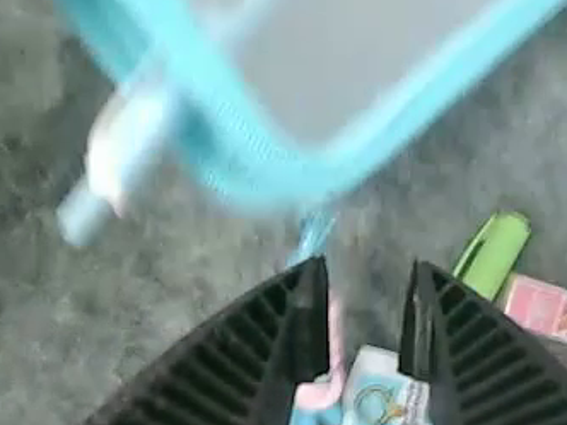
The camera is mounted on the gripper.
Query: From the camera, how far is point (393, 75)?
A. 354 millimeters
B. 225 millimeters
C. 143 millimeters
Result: B. 225 millimeters
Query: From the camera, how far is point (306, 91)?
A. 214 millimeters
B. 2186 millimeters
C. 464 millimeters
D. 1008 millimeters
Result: A. 214 millimeters
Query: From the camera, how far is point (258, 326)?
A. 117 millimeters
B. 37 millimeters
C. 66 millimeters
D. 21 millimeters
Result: A. 117 millimeters
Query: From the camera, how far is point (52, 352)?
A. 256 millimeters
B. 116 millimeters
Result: A. 256 millimeters
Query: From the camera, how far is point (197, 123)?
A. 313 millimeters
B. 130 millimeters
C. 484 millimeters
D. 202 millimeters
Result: D. 202 millimeters
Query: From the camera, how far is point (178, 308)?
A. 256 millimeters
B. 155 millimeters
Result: A. 256 millimeters
